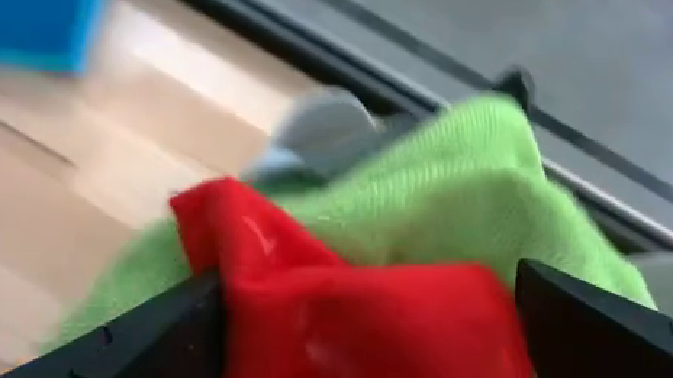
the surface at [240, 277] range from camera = 9.5 cm
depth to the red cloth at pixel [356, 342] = 9.4 cm
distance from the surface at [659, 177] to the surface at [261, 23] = 167.6 cm
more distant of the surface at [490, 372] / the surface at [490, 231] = the surface at [490, 231]
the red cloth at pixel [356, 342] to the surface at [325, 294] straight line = 1.2 cm
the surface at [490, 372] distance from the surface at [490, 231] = 4.3 cm
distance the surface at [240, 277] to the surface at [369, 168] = 7.0 cm
